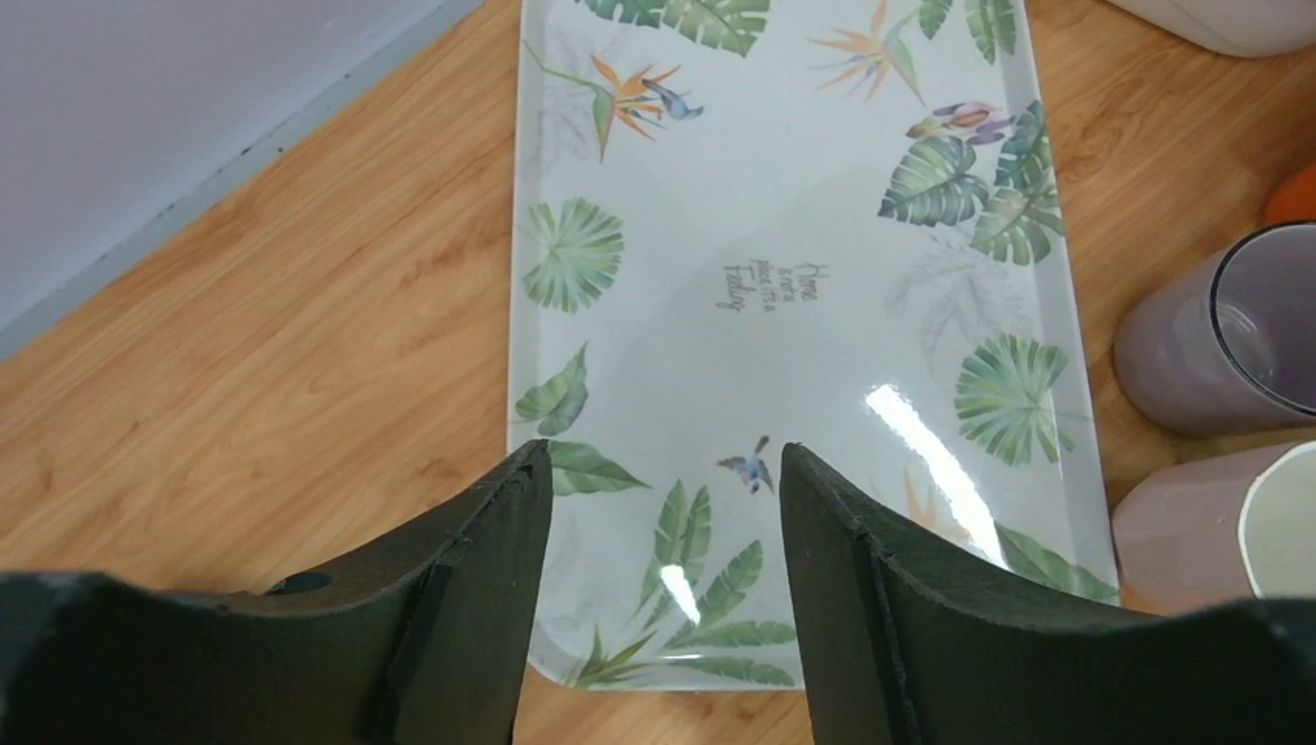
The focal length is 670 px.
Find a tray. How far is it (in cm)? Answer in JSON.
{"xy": [776, 233], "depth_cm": 39.1}
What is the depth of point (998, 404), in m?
0.361
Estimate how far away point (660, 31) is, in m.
0.428
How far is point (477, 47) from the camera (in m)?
0.442
